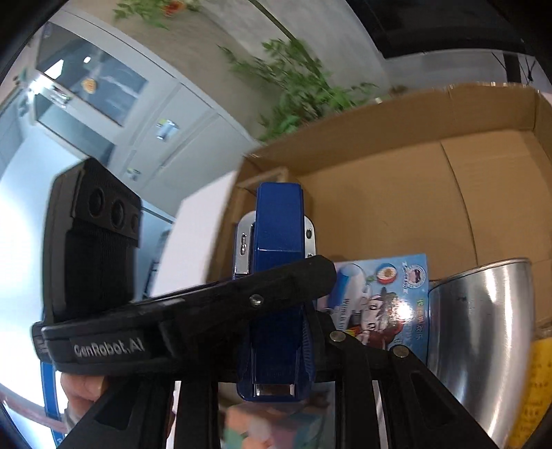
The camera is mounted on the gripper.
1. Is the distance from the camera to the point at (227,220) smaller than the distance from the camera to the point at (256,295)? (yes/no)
No
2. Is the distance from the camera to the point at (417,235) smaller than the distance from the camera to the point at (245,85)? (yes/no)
Yes
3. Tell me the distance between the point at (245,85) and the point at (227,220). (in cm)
It's about 66.6 centimeters.
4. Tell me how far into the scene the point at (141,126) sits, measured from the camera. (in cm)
Roughly 63.1 centimeters.
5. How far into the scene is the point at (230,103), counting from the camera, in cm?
Looks like 60.0 centimeters.
